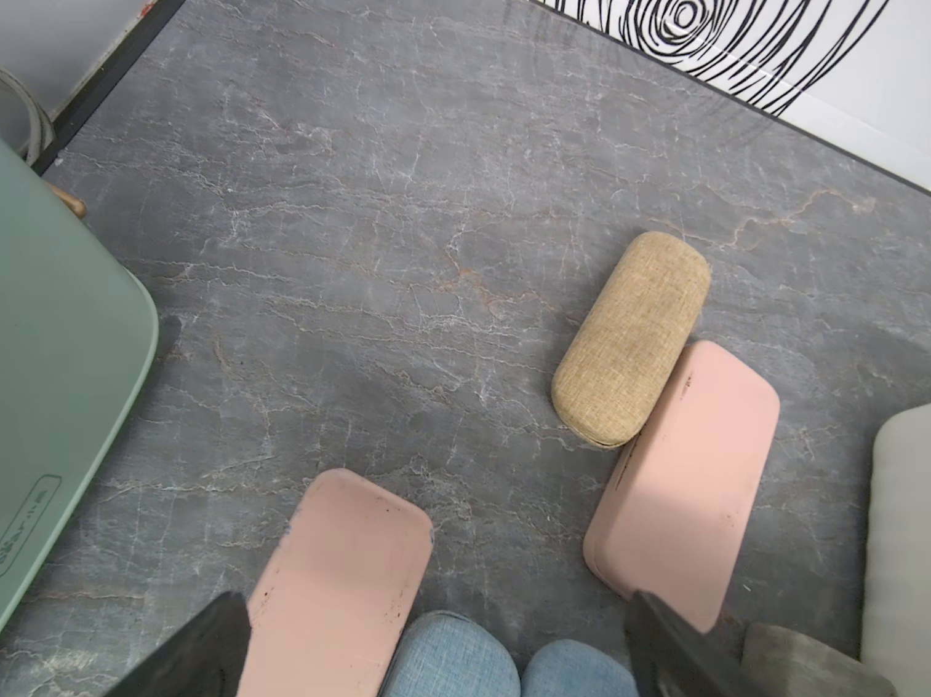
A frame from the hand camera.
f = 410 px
(1) how much further forward from the jaw tips to the grey case seen at column 805, row 670
Measure in millimetres. Tell me briefly.
Solution: 65 mm forward.
(2) Up or down in my own frame, to aim at the grey case seen at column 805, row 670? Tell me briefly.
Solution: Looks like down.
(3) Determine whether the pink case seen at column 689, row 473 is within 400 mm of the end-effector fingertips. Write 1 for yes and 0 for no.
Solution: 1
(4) Camera distance of the tan case seen at column 631, row 337 in millimetres? Answer in a sentence.
Solution: I'd estimate 257 mm.
